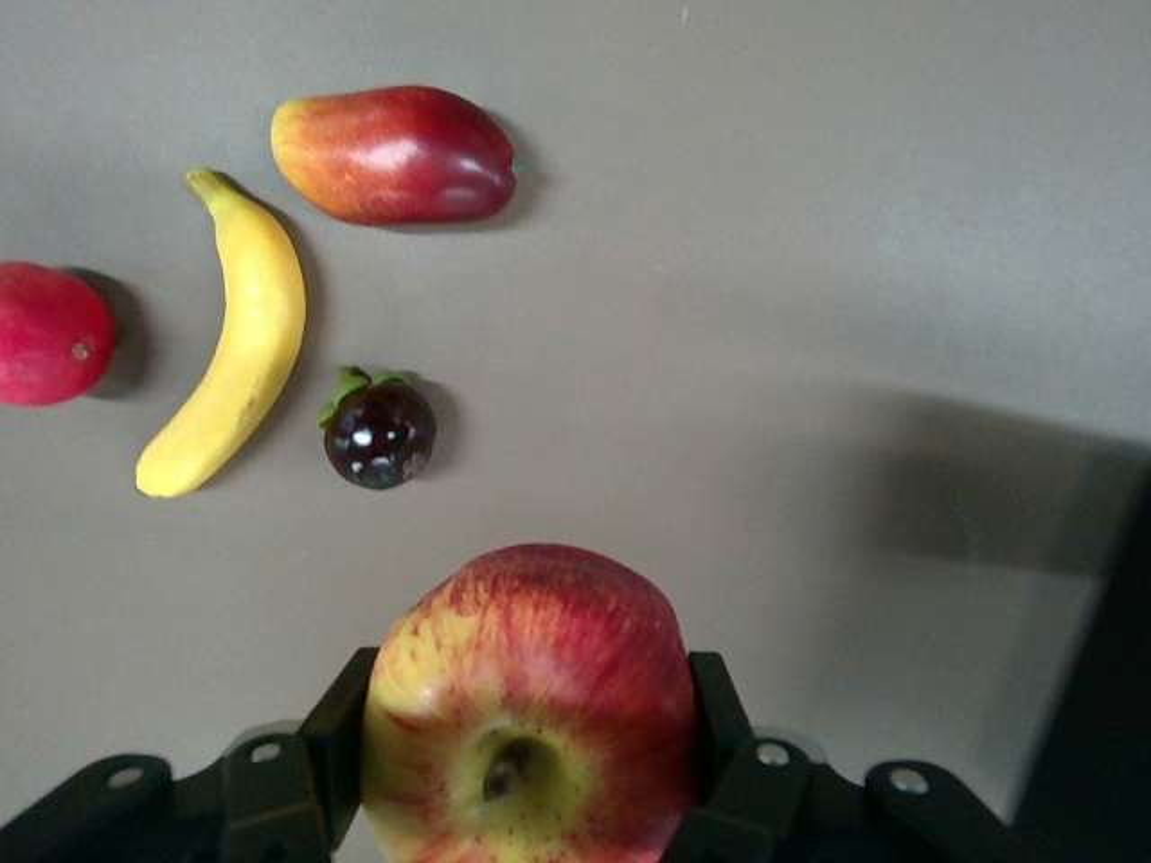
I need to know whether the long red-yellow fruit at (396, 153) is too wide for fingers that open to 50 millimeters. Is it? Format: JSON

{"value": true}

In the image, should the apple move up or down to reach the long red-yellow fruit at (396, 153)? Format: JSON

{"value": "up"}

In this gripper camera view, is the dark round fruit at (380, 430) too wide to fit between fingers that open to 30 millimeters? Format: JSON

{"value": true}

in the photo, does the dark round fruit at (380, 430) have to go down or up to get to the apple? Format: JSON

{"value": "down"}

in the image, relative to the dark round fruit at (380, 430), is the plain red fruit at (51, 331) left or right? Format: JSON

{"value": "left"}

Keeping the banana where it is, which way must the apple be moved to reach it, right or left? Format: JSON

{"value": "left"}

